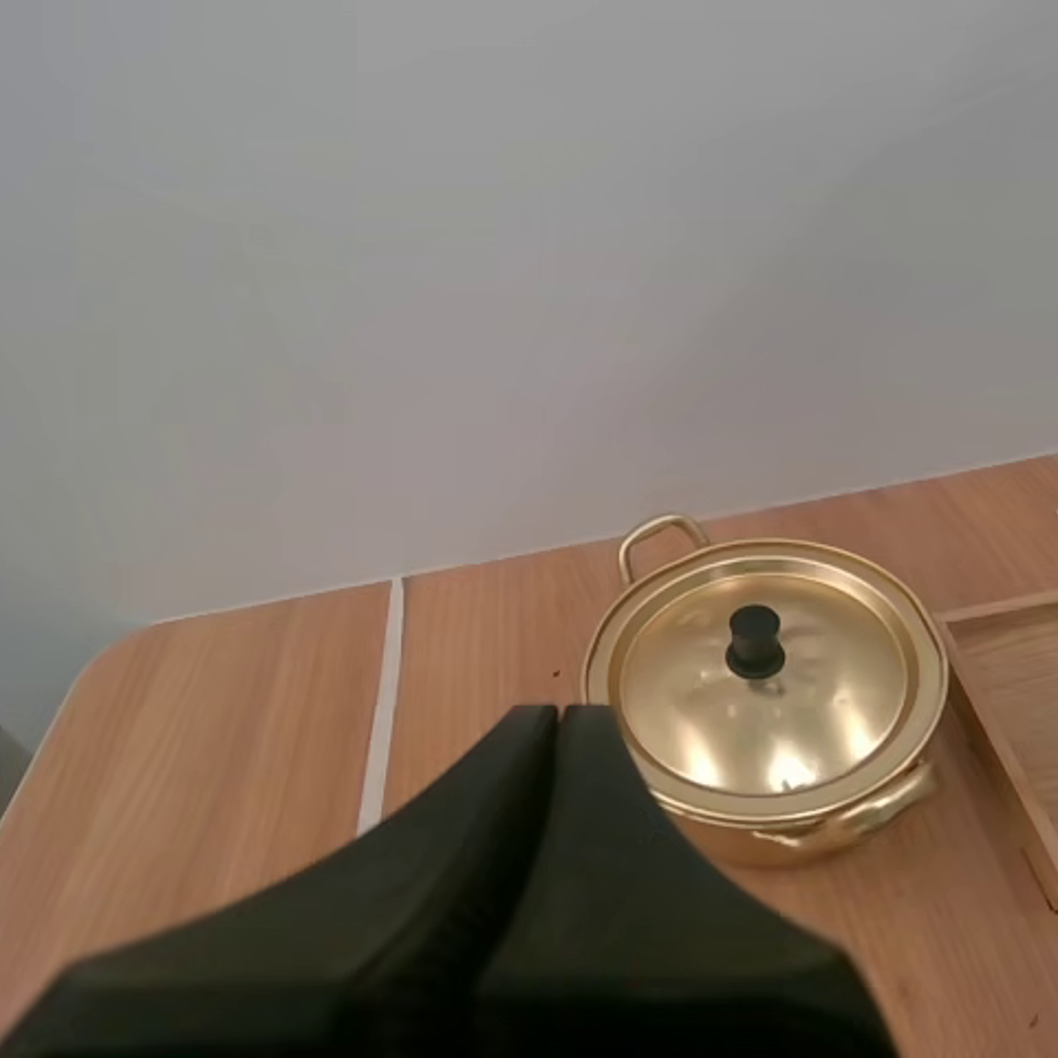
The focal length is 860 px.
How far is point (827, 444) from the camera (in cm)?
57.8
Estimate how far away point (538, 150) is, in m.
0.434
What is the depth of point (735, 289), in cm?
49.8
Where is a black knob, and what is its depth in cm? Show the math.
Location: (754, 655)
Endpoints: (754, 605), (754, 679)
Span in pixels = 679 - 605 = 74 px
Real span ≈ 3.4 cm
Distance = focal length × real span / span in pixels = 860 × 3.4 / 74 = 39.5 cm
